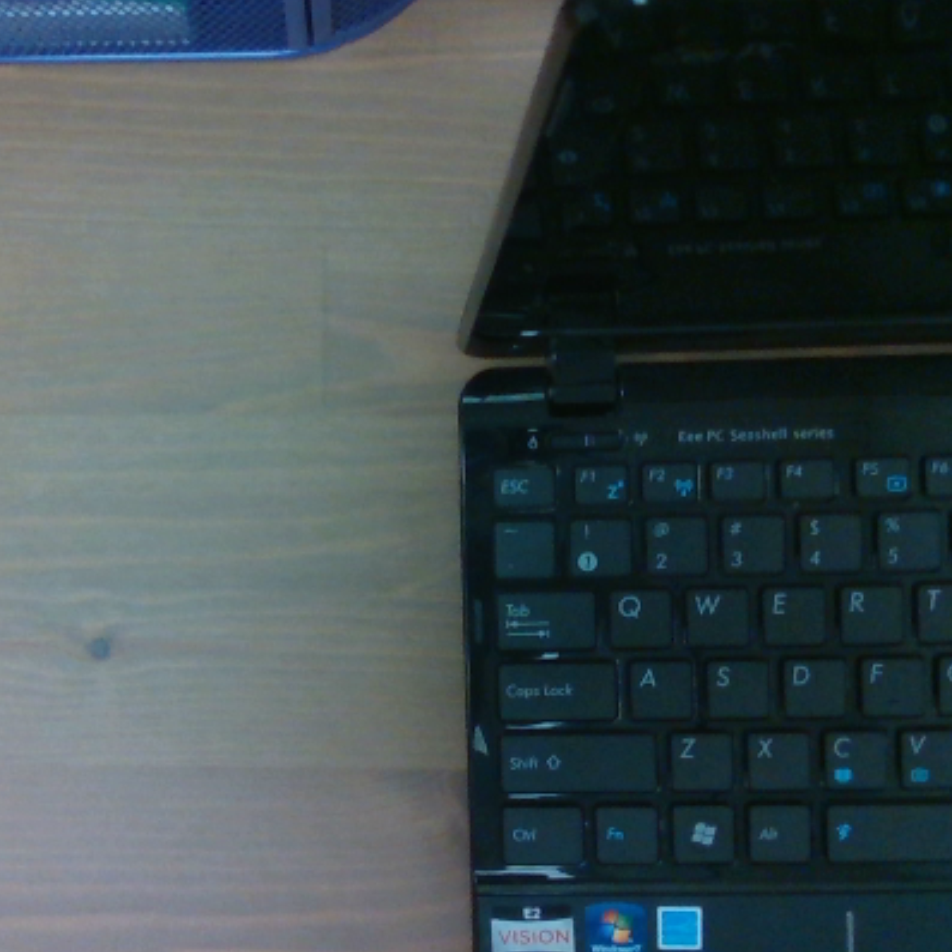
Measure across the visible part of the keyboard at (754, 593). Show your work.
Real span ≈ 11.5 cm
Edge pixels: (749, 364), (761, 877)
Apparent span = sqrt((761 - 749)^2 + (877 - 364)^2) = 513 px
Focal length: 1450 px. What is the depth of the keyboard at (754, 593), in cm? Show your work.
Depth = focal length * real span / apparent span = 1450 * 11.5 / 513 = 32.5 cm
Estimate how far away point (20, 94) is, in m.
0.386
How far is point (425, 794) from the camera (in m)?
0.364
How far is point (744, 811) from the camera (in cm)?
32.4
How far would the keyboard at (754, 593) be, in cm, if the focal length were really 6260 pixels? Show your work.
Depth = focal length * real span / apparent span = 6260 * 11.5 / 513 = 140.3 cm
